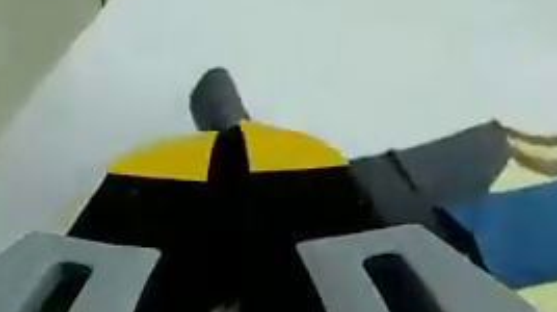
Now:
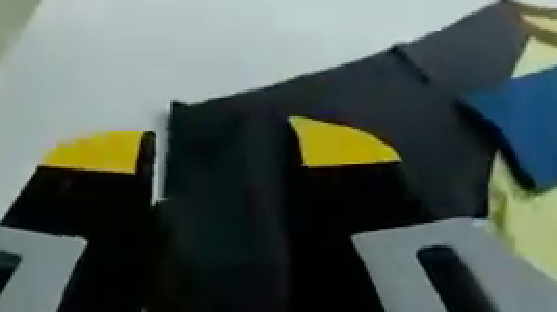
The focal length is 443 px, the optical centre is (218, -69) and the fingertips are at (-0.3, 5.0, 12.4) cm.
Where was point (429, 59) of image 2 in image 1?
[417, 167]
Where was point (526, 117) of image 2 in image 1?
[496, 228]
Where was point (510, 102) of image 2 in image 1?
[483, 214]
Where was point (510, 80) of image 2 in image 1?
[486, 194]
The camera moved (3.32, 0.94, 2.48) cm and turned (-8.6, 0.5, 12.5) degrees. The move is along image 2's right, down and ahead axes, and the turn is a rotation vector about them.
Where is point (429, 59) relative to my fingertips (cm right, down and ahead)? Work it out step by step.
Same point in image 1: (417, 167)
Lens distortion: too large to triangulate
Depth ≈ 27.4 cm
Right of the camera ≈ 14.7 cm
Down from the camera ≈ 8.9 cm
Offset = (right, down, depth) - fingertips = (14.7, 8.9, 27.4) - (-0.3, 5.0, 12.4) = (15.0, 3.9, 15.0) cm
If I closed now, would that point be between the fingertips? no
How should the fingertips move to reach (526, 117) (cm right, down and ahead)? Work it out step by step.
Same point in image 1: (496, 228)
Lens distortion: too large to triangulate
Depth ≈ 20.6 cm
Right of the camera ≈ 19.1 cm
Down from the camera ≈ 11.5 cm
Offset = (right, down, depth) - fingertips = (19.1, 11.5, 20.6) - (-0.3, 5.0, 12.4) = (19.4, 6.5, 8.2) cm
If I closed now, would that point be between the fingertips? no
